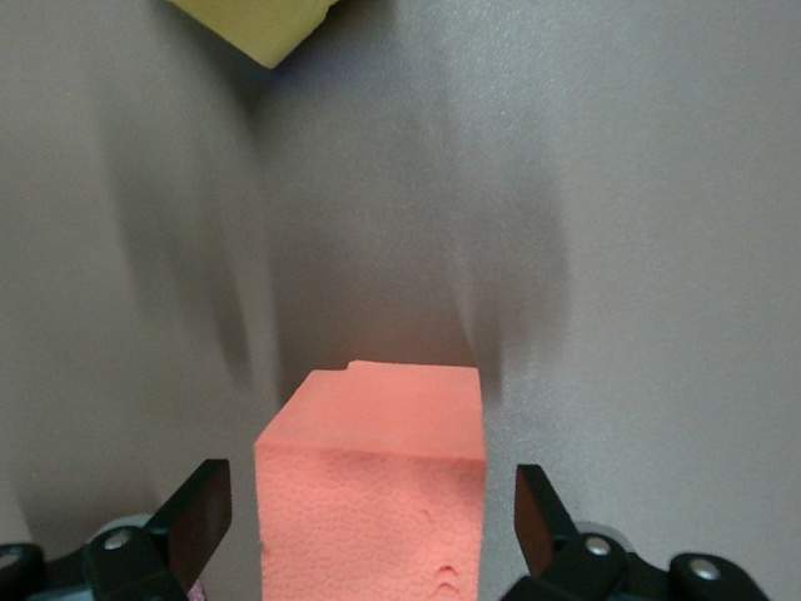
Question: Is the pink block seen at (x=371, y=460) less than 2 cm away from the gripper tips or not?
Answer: no

